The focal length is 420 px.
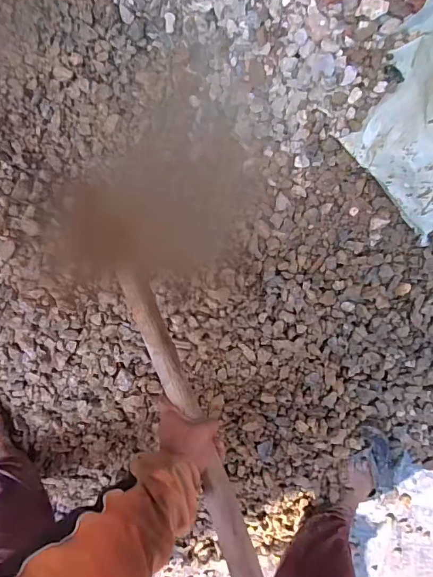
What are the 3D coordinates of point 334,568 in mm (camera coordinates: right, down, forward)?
(229, 544, 789)

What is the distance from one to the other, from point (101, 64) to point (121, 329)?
526mm

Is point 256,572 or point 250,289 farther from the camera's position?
point 250,289

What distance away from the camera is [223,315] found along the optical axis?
0.826 m

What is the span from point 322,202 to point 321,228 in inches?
1.99

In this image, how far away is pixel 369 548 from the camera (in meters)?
1.055

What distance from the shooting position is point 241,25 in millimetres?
760

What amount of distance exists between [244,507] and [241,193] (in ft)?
2.334

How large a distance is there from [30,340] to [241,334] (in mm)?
444

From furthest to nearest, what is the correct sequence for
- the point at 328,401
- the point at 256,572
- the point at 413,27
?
the point at 328,401 > the point at 413,27 > the point at 256,572

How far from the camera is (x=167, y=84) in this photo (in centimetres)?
85.4

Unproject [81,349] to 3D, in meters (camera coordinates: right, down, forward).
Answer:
(-0.269, 0.122, 0.824)

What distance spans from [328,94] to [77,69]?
48.7cm

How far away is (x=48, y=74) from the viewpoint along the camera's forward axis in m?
0.853

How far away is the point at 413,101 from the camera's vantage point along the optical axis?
2.281 feet

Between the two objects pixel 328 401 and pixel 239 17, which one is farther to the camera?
pixel 328 401

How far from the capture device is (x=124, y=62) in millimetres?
847

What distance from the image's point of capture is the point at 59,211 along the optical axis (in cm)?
85.6

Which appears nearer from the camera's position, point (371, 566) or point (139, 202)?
point (139, 202)

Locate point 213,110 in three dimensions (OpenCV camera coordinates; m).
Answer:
(-0.007, -0.352, 0.852)

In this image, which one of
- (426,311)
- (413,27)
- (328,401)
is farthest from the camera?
(328,401)

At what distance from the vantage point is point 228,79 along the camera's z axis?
0.819 metres

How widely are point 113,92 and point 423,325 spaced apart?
80.2 cm
